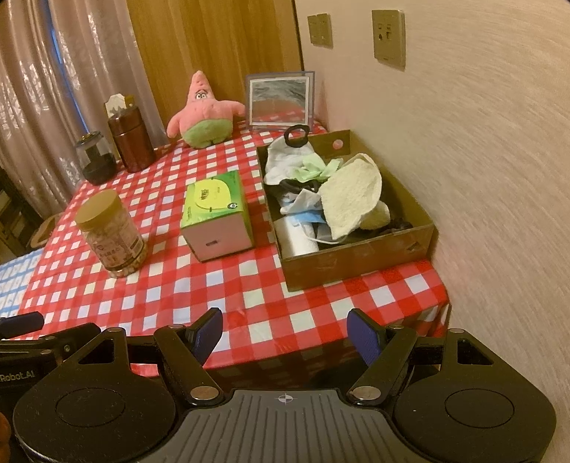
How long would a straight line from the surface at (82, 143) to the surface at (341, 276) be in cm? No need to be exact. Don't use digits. Eighty-five centimetres
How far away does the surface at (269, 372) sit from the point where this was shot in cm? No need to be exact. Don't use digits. Thirty-two centimetres
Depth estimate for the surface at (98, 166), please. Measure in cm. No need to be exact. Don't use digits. Seventy-three centimetres
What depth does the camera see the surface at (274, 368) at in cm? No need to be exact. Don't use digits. Thirty-two centimetres
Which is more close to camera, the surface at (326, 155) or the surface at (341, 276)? The surface at (341, 276)
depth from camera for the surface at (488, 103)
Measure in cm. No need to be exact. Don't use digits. Nineteen centimetres
